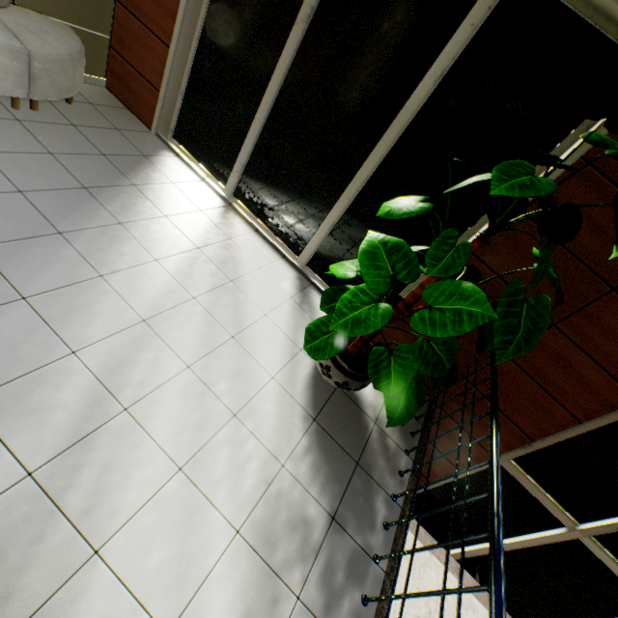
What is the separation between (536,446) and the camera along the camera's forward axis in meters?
3.33

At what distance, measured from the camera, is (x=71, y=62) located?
319cm

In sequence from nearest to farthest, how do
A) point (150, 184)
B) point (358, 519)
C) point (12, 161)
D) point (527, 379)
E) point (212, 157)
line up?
point (358, 519) < point (12, 161) < point (527, 379) < point (150, 184) < point (212, 157)

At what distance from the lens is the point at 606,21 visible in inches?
84.6

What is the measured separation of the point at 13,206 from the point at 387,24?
346cm

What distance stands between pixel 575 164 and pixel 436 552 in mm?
5095

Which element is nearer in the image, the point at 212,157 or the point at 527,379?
the point at 527,379

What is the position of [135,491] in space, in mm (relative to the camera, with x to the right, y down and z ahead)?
(-949, 1002, 1692)

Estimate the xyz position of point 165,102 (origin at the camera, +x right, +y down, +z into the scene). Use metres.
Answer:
(-1.83, -2.63, 3.94)

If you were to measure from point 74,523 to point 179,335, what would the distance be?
127 centimetres

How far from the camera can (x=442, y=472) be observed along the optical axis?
4.07m

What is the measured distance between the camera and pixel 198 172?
161 inches

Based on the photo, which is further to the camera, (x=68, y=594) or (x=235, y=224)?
(x=235, y=224)

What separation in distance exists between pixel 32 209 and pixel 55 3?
272 centimetres

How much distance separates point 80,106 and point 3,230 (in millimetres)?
2417

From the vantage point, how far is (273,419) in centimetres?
242

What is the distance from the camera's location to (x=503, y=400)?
3.33 m

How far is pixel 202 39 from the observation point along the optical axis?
3.57m

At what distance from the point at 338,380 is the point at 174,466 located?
4.64 feet

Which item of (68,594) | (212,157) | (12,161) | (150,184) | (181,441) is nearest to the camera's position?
(68,594)

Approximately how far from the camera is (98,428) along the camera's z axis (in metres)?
1.79

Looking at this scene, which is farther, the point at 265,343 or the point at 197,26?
the point at 197,26

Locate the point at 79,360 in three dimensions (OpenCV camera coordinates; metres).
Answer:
(-1.45, 0.33, 1.96)
